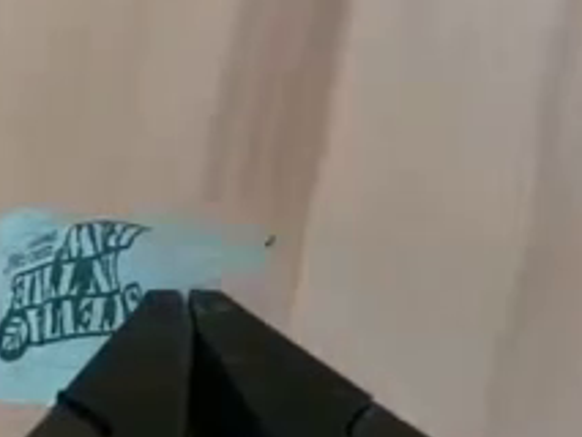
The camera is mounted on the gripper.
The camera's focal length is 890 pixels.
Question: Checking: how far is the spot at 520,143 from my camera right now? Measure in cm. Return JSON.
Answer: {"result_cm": 21.0}

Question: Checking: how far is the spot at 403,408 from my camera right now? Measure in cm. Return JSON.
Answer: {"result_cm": 22.0}

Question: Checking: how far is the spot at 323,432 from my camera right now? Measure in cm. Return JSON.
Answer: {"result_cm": 7.2}

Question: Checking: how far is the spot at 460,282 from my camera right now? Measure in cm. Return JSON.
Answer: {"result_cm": 21.5}

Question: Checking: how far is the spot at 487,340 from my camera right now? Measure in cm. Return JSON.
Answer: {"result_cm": 21.6}

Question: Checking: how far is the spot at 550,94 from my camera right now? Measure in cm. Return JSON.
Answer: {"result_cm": 20.8}

